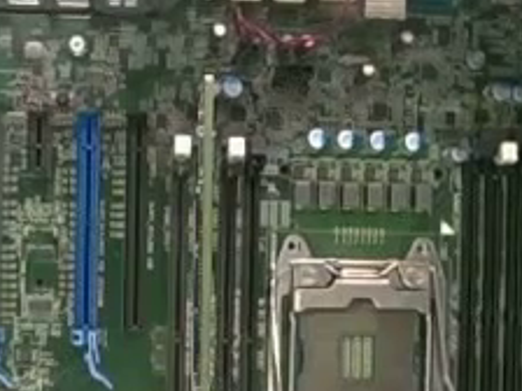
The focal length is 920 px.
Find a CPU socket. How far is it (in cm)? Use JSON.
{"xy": [360, 354], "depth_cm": 39.1}
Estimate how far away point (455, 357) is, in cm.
39.6
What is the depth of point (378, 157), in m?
0.392
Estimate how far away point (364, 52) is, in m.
0.392
